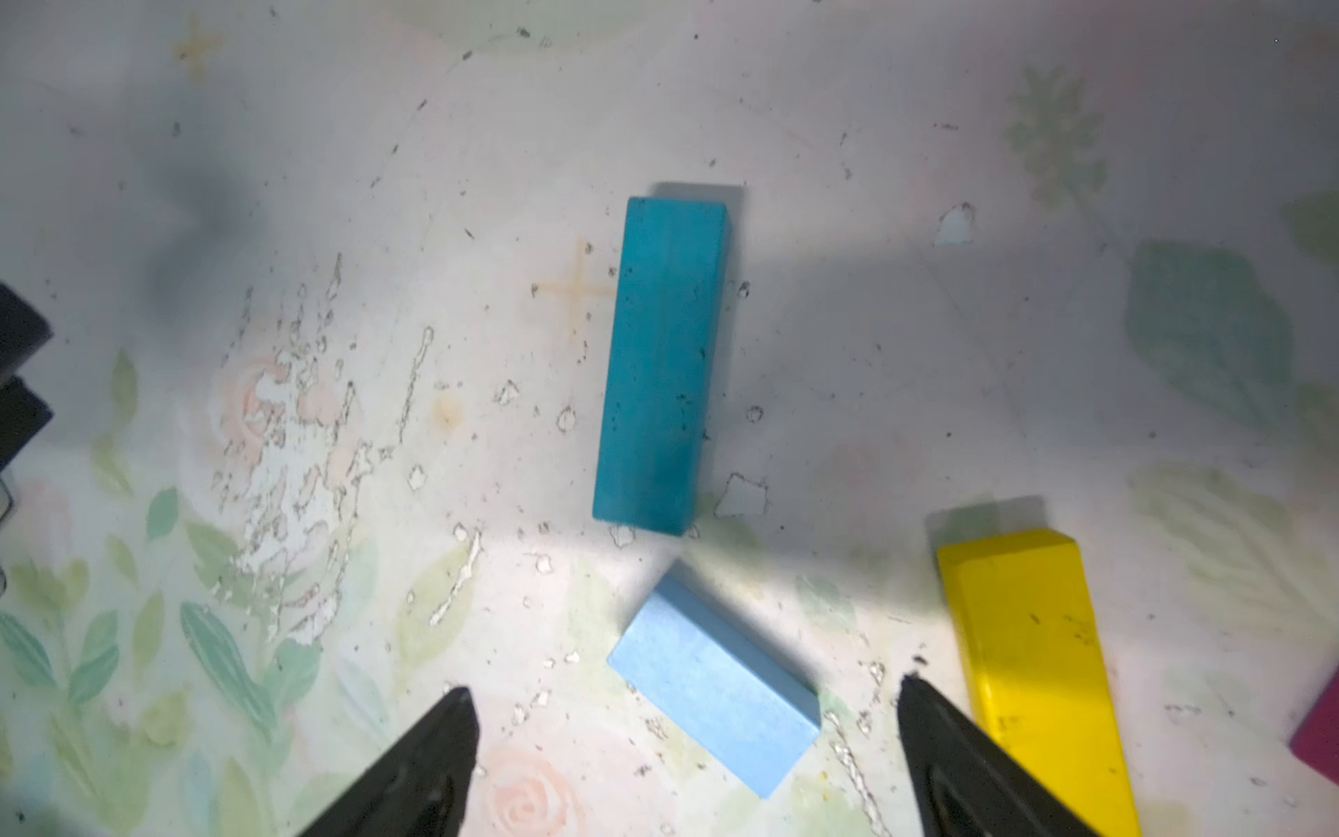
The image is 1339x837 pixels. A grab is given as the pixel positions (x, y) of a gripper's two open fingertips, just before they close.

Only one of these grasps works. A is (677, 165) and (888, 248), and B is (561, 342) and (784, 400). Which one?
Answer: B

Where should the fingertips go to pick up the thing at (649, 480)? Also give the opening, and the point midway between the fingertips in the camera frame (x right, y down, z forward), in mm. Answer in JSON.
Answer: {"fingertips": [[589, 359], [748, 382]], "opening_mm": 52, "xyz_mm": [-1, -16, 148]}

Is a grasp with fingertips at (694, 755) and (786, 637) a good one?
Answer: Yes

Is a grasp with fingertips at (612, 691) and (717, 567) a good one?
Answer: Yes

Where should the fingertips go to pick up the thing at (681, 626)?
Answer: [[669, 739], [762, 609]]

